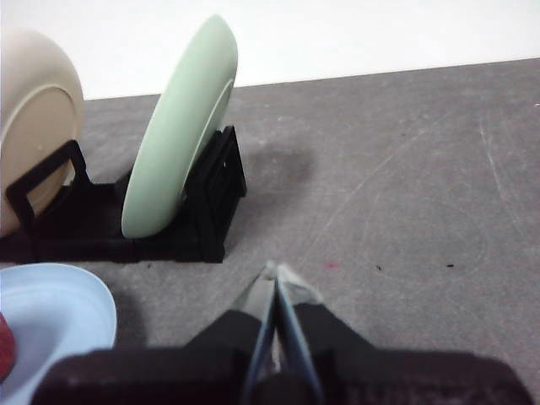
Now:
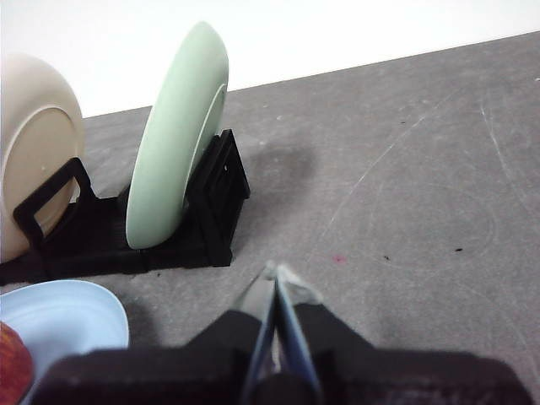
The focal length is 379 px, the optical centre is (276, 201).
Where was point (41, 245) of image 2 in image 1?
[32, 226]
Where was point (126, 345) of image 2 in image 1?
[113, 335]
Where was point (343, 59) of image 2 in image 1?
[348, 66]
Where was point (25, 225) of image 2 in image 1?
[17, 204]
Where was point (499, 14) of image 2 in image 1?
[505, 37]
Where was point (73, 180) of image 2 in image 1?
[69, 163]
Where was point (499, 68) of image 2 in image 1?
[501, 90]
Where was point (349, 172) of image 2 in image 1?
[347, 179]
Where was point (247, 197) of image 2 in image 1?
[244, 195]
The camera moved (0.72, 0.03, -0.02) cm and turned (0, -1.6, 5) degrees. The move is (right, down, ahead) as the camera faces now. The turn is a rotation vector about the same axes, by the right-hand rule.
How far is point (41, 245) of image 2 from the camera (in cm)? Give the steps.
In image 1: (32, 226)
Lens distortion: small
With the camera's turn undone = (32, 226) rotated by (0, 1.6, -5) degrees = (50, 246)
Parallax in x = 50 - 41 = 9 px, too small to triangulate
Estimated depth ~ 35.6 cm
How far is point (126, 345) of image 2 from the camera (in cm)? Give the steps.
In image 1: (113, 335)
Lens distortion: small
With the camera's turn undone = (113, 335) rotated by (0, 1.6, -5) degrees = (137, 347)
Parallax in x = 137 - 126 = 11 px
Pixels from centre = 137 - 276 = -139 px
Depth = (focal length * move right - pixels from centre * move ahead) / parallax = (379 * 0.72 - (-139) * (-0.02)) / 11 = (272.88 - 2.78) / 11 = 270.1 / 11 = 24.6 cm
